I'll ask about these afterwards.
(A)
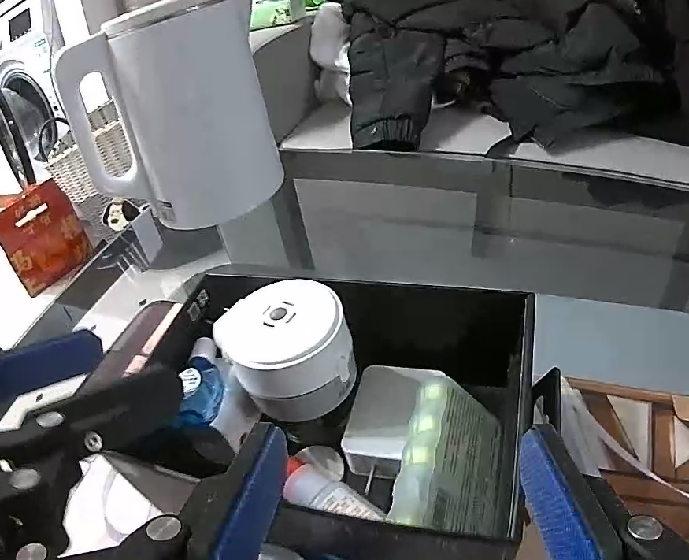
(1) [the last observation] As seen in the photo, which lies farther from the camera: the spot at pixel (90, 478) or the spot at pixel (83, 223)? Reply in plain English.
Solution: Of the spot at pixel (90, 478) and the spot at pixel (83, 223), the one farther from the camera is the spot at pixel (83, 223).
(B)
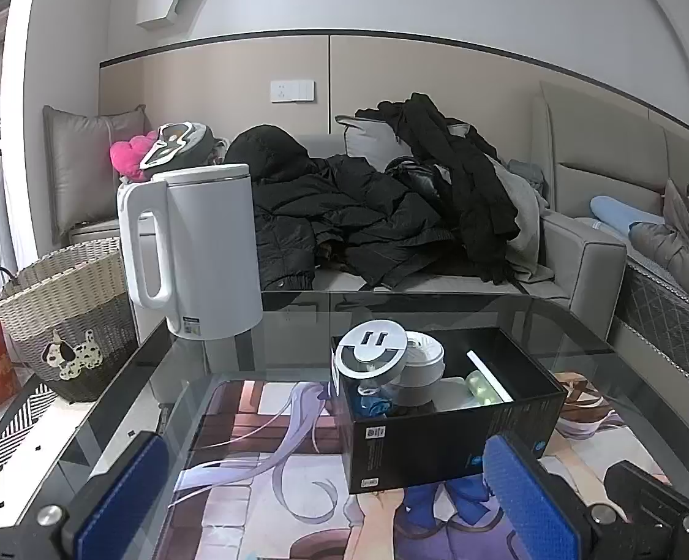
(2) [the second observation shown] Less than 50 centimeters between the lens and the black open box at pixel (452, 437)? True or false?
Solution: true
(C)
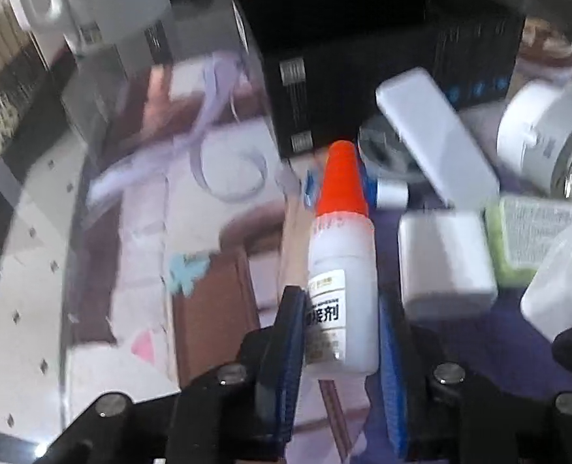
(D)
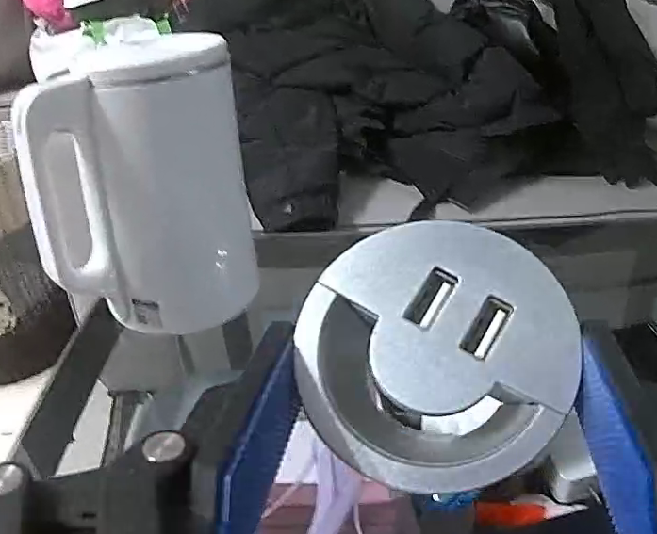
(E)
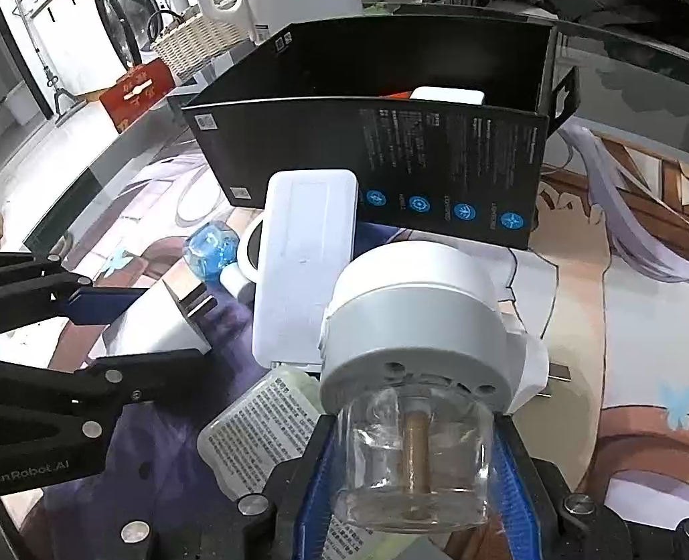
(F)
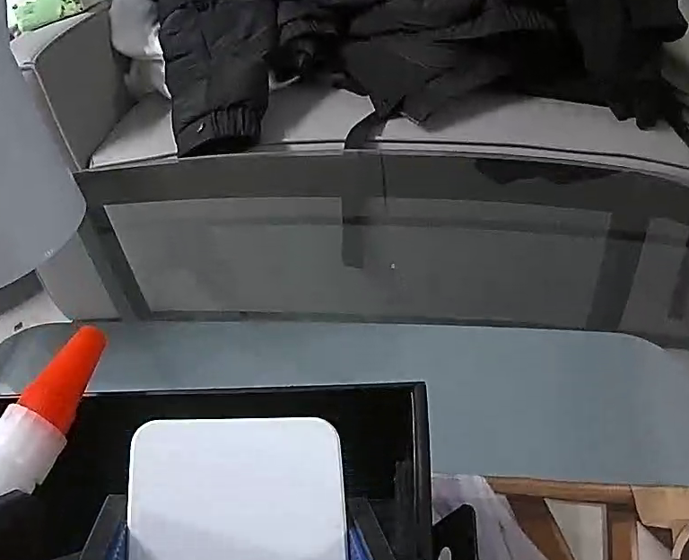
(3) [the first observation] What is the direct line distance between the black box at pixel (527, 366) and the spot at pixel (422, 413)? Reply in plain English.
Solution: Measured point to point, the black box at pixel (527, 366) and the spot at pixel (422, 413) are 5.0 centimeters apart.
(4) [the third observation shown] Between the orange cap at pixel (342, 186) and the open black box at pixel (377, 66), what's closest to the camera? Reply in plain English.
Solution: Weighing the orange cap at pixel (342, 186) against the open black box at pixel (377, 66) for camera distance, the nearer is the orange cap.
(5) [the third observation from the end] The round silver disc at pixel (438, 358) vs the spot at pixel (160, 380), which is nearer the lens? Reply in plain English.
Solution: Between the round silver disc at pixel (438, 358) and the spot at pixel (160, 380), the lens is nearest to the round silver disc at pixel (438, 358).
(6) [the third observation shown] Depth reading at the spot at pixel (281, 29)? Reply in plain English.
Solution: By my estimate, the spot at pixel (281, 29) is 28.0 centimeters from the camera.
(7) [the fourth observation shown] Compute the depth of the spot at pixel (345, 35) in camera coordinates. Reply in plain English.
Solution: The photo places the spot at pixel (345, 35) at a depth of 101.1 centimeters.
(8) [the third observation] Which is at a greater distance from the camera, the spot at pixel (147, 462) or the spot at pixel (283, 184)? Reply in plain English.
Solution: As for the spot at pixel (147, 462) and the spot at pixel (283, 184), the farther away is the spot at pixel (283, 184).
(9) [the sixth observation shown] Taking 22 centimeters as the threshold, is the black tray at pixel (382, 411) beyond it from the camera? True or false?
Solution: false
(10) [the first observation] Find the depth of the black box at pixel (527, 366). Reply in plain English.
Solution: The distance from the camera to the black box at pixel (527, 366) is 17.5 centimeters.
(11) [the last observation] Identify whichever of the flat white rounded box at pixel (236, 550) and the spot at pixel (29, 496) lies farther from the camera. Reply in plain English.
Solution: Of the pair the flat white rounded box at pixel (236, 550) and the spot at pixel (29, 496), the one farther out is the spot at pixel (29, 496).
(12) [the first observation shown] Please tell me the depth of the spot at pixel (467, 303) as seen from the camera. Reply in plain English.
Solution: The spot at pixel (467, 303) lies at roughly 21.9 centimeters from the camera.
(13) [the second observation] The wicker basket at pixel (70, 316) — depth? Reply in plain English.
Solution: The wicker basket at pixel (70, 316) lies at roughly 83.0 centimeters from the camera.
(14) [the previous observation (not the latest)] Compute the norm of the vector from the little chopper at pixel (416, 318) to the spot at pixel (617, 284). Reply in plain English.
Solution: A straight line from the little chopper at pixel (416, 318) to the spot at pixel (617, 284) would be 11.7 centimeters long.
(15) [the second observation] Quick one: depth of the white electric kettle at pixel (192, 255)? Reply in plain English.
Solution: Along the camera's viewing axis, the white electric kettle at pixel (192, 255) is 43.6 centimeters out.
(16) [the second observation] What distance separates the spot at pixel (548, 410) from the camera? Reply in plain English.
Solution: Measured from the camera, the spot at pixel (548, 410) is 24.8 centimeters away.
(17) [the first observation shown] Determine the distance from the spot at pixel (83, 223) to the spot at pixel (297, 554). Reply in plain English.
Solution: The direct distance between the spot at pixel (83, 223) and the spot at pixel (297, 554) works out to 140.7 centimeters.
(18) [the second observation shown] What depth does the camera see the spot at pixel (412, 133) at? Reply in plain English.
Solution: The spot at pixel (412, 133) sits 110.2 centimeters from the camera.
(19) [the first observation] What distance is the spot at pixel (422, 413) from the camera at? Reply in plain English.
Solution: The distance from the camera to the spot at pixel (422, 413) is 19.7 centimeters.
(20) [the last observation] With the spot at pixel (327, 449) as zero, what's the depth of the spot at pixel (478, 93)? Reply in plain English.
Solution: The additional distance from the camera to the spot at pixel (478, 93), beyond the spot at pixel (327, 449), is 56.1 centimeters.
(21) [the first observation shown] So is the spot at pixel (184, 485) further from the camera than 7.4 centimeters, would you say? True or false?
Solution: true
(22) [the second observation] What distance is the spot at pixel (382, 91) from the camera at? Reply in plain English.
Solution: The distance between the lens and the spot at pixel (382, 91) is 137.5 centimeters.
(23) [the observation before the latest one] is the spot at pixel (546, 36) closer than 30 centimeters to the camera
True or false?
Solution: true
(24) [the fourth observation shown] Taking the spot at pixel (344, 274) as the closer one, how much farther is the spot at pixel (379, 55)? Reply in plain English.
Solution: The offset in depth of the spot at pixel (379, 55) relative to the spot at pixel (344, 274) is 85.0 centimeters.
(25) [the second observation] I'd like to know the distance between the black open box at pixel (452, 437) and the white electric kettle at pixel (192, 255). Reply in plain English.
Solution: The actual distance between the black open box at pixel (452, 437) and the white electric kettle at pixel (192, 255) is close to 35.9 centimeters.
